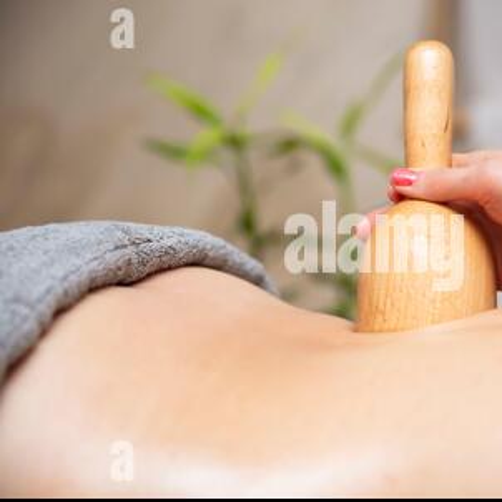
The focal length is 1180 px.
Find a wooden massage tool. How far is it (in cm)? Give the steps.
Location: (423, 220)
Edges: (419, 326), (433, 44)
Size in pixels = sqrt((433 - 419)**2 + (326 - 44)**2) = 282 px
Physical size ~ 14.8 cm
Distance from the camera = focal length * physical size / size in pixels = 1180 * 14.8 / 282 = 61.9 cm
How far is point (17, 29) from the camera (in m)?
1.666
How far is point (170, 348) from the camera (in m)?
0.549
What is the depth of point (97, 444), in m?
0.497
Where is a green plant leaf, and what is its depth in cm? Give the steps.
Location: (187, 98)
Edges: (150, 75), (221, 122)
Size in pixels = sqrt((221 - 150)**2 + (122 - 75)**2) = 85 px
Physical size ~ 9.4 cm
Distance from the camera = focal length * physical size / size in pixels = 1180 * 9.4 / 85 = 130.5 cm
